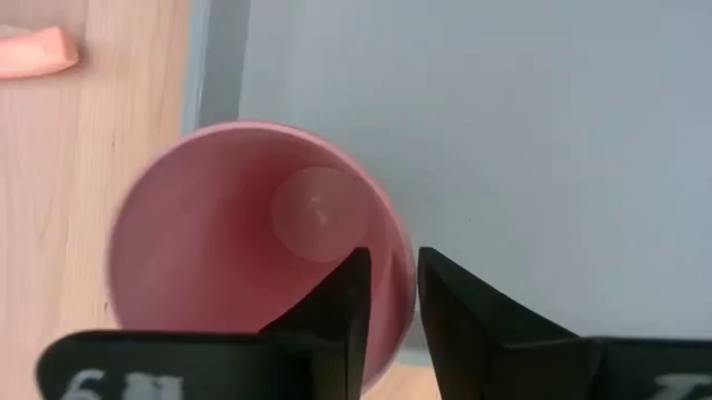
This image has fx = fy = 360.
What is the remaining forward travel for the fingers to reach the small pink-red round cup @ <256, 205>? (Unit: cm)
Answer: Estimated 4.6 centimeters.
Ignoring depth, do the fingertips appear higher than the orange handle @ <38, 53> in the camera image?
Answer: No.
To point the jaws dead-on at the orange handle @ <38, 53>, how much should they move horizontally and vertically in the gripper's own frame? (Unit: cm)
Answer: It's 17.4 centimeters to the left and 6.5 centimeters up in the gripper's frame.
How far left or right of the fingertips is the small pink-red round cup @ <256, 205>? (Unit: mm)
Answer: Close to 54 millimeters to the left.
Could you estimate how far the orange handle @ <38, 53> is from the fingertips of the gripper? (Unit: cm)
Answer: 21.1 centimeters, roughly.
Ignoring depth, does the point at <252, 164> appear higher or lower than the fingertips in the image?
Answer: The point at <252, 164> is higher in the image.
